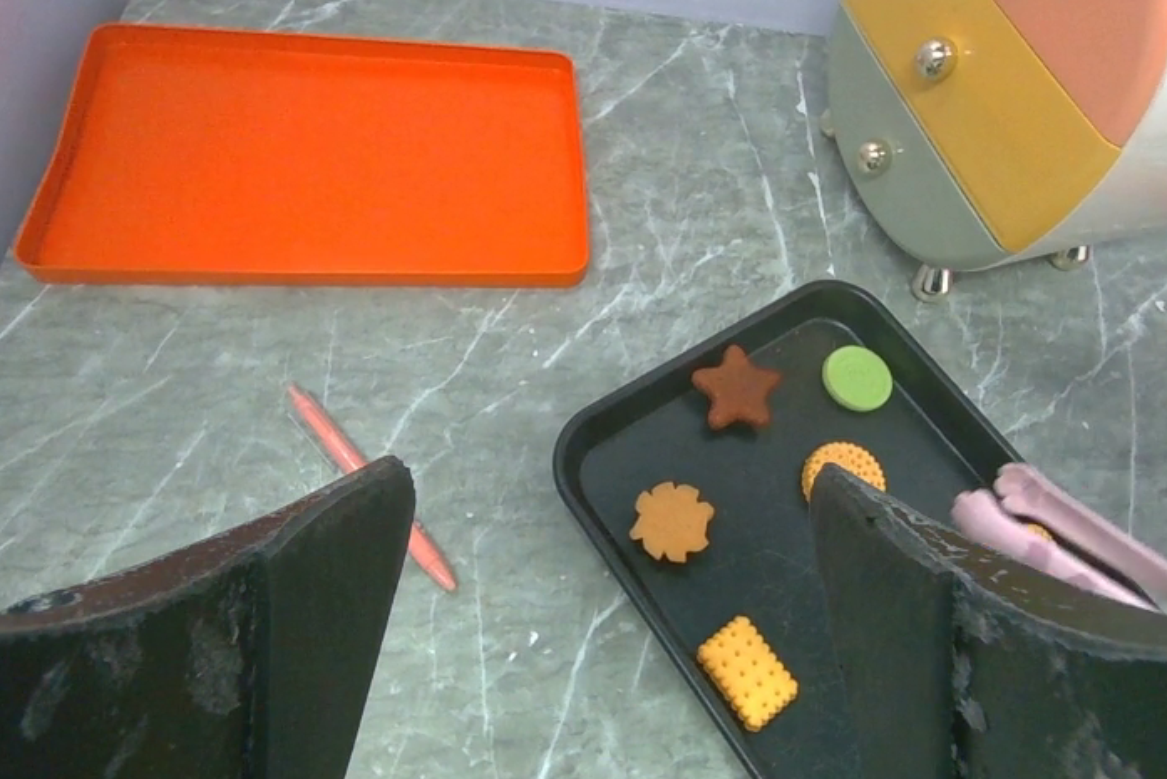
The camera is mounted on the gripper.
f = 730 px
Input: Suppose a gap were cut just big enough for the green round to drop through. Could the baking tray seen at (277, 156) be dropped through it?
[A] yes
[B] no
Output: B
Input: The green round would end up on which side, left or right, if the picture were turned through 180°?
[A] left
[B] right
Output: A
Input: Which of the baking tray seen at (277, 156) or the green round would a compact lightbox less easily hold for photographing?
[A] the baking tray
[B] the green round
Output: A
